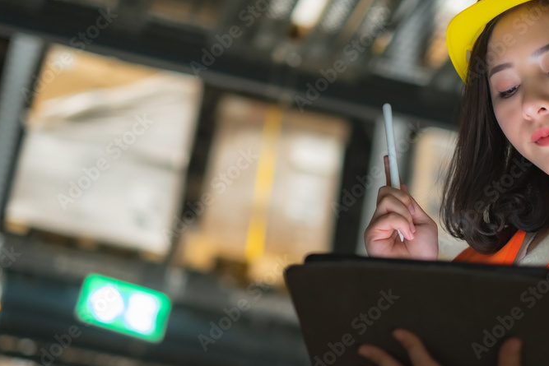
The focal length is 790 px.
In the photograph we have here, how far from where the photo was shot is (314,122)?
8.08 m

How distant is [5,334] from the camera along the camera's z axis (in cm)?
868

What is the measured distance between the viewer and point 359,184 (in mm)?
7911

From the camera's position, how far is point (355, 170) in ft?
26.3

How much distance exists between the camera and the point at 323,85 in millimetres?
3629

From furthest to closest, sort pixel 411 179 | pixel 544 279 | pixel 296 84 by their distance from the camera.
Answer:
pixel 411 179 > pixel 296 84 > pixel 544 279

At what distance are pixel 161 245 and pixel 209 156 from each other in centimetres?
99

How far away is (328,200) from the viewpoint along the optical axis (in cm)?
797

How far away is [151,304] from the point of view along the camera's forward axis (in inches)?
275

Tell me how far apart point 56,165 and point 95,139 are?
42 centimetres

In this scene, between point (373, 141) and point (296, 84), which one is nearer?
point (296, 84)

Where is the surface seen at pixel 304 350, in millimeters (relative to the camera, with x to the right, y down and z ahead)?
(316, 1793, 8362)

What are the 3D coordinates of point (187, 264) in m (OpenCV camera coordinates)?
(-0.83, 0.78, 7.50)

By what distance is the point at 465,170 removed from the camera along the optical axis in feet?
5.88

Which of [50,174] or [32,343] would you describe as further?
[32,343]

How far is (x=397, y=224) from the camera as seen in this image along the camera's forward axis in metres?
1.49

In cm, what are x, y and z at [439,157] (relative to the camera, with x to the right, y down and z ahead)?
(145, -22, 685)

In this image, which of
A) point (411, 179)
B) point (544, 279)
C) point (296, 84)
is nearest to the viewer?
point (544, 279)

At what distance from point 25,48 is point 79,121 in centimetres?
92

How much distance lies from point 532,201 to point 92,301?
18.4ft

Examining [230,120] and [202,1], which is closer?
[202,1]

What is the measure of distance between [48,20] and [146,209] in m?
4.32

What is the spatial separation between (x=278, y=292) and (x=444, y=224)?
19.1 feet
